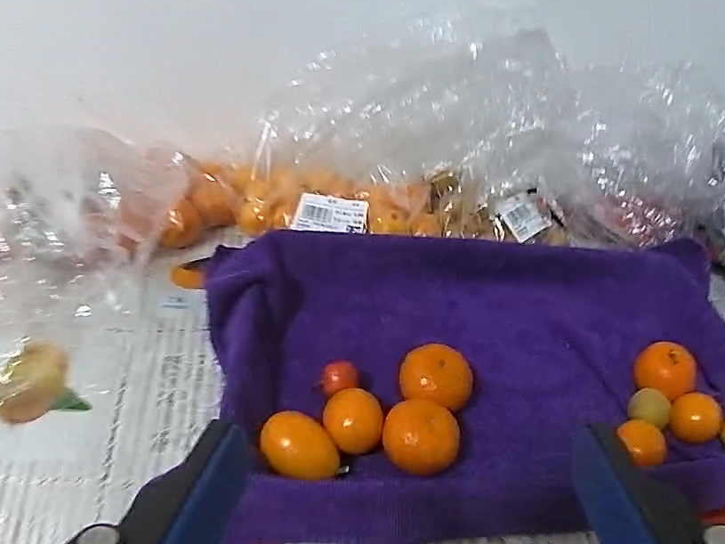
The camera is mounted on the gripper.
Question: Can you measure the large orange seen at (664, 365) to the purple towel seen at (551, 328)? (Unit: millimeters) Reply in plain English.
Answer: The actual distance between the large orange seen at (664, 365) and the purple towel seen at (551, 328) is close to 91 millimeters.

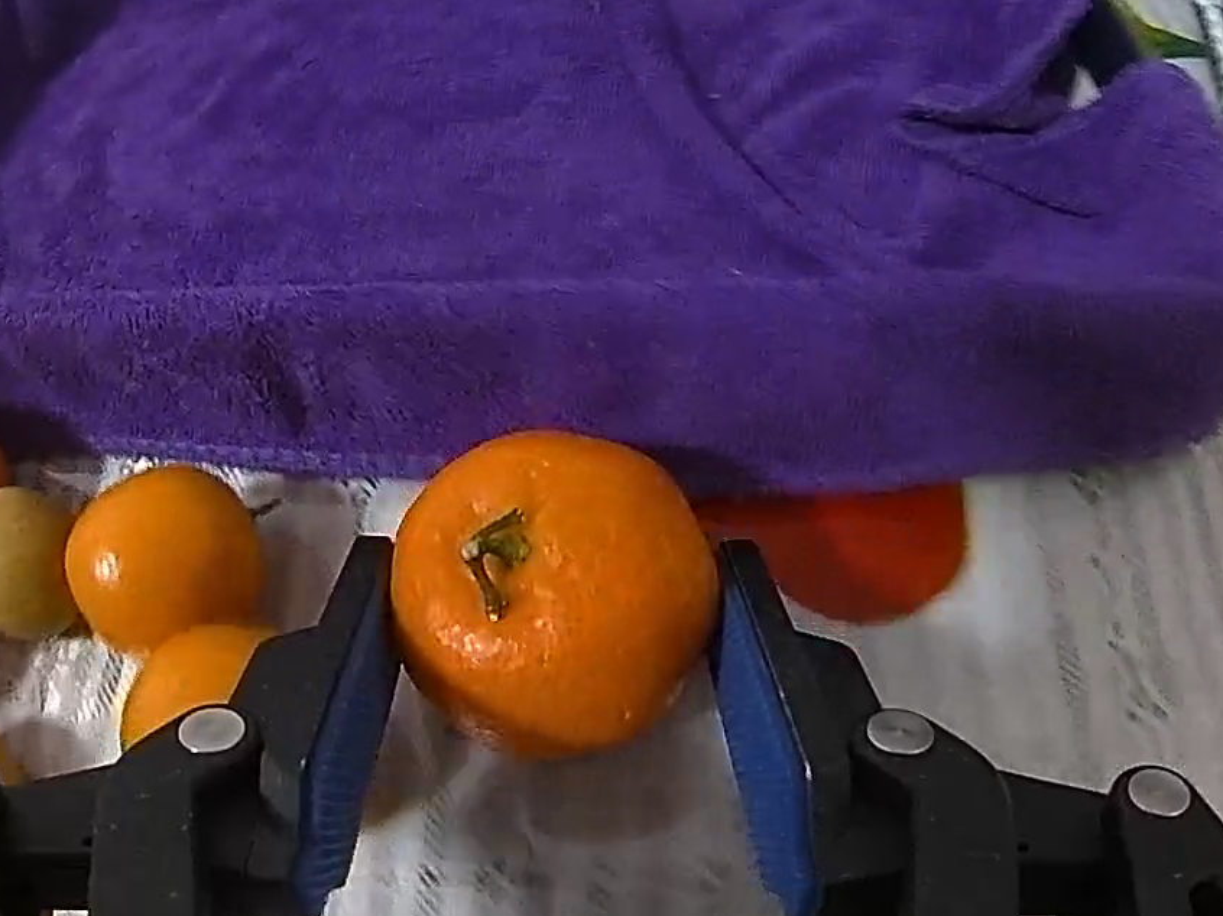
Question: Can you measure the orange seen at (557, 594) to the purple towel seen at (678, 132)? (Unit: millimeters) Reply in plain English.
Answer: The actual distance between the orange seen at (557, 594) and the purple towel seen at (678, 132) is close to 119 millimeters.

